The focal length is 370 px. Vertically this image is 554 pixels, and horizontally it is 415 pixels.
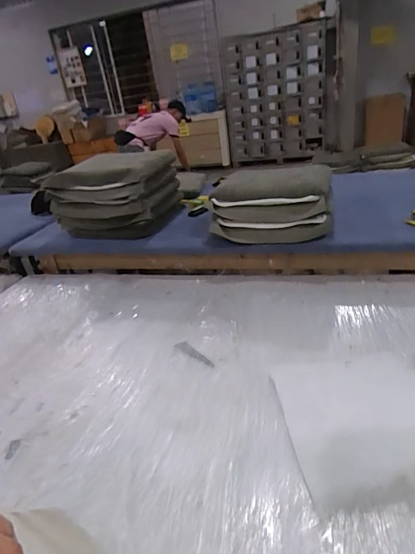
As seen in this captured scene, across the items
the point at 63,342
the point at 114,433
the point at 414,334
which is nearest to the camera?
the point at 114,433

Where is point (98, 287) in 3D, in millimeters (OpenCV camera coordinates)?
(-461, 46, 1569)

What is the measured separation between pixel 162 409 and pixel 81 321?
578mm

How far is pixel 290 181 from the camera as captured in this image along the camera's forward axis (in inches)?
53.24

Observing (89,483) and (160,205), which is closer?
(89,483)

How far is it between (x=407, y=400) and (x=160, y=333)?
2.351ft

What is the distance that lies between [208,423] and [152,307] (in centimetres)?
60.3

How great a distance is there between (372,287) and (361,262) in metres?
0.13

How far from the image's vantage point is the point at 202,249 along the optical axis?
1.51 m

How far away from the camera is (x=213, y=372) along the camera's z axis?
3.316 ft

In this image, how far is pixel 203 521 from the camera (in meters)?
0.68

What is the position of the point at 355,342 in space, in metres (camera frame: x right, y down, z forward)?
(0.409, 0.183, 1.028)

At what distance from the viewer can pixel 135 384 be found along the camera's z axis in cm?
101.7

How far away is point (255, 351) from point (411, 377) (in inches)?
15.26

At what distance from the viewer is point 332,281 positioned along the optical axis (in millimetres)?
1368

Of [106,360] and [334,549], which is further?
[106,360]

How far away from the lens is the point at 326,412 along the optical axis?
2.767 feet

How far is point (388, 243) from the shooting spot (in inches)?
52.25

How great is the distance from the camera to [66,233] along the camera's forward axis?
71.32 inches

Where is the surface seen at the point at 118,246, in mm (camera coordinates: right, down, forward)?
(-404, -139, 1676)

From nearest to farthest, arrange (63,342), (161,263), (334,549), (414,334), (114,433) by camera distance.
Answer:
(334,549), (114,433), (414,334), (63,342), (161,263)

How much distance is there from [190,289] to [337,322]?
58.2 centimetres

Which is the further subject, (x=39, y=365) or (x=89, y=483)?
(x=39, y=365)
